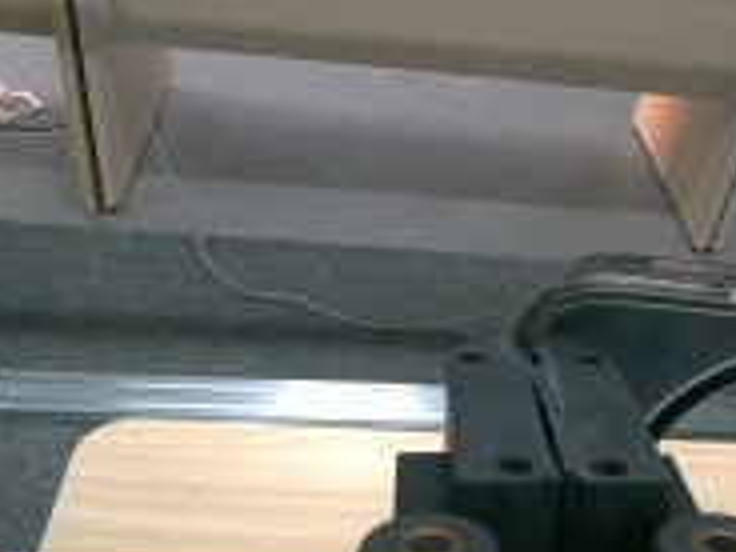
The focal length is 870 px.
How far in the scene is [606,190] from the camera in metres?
1.93

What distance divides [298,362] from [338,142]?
2.457 feet

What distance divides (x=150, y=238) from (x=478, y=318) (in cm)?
62.4

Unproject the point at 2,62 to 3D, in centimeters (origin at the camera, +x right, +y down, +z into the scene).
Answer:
(-84.3, -49.2, 215.3)

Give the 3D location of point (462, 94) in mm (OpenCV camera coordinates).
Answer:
(248, -463, 2259)

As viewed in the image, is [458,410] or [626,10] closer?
[458,410]

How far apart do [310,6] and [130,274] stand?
1.811 feet

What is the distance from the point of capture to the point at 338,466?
40.1 centimetres

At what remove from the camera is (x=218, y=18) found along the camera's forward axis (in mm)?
1517

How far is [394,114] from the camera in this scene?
2.15m

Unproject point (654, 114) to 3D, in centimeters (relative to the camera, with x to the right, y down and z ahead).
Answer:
(67.1, -37.7, 200.8)

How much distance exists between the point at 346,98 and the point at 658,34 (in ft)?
2.91

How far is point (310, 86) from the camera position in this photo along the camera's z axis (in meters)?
2.23

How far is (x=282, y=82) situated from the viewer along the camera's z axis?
2.23 meters

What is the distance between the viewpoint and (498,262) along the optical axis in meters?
1.67

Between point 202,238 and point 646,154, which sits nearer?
point 202,238

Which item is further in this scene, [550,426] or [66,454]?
[66,454]

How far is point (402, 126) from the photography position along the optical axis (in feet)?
6.90

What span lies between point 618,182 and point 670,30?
1.671ft

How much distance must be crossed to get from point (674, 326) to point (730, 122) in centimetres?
166.6

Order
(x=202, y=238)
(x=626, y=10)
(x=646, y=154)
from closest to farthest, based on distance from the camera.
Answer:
(x=626, y=10) → (x=202, y=238) → (x=646, y=154)

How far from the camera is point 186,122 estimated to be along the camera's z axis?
2.03 meters

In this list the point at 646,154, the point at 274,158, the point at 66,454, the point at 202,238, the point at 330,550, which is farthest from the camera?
the point at 646,154
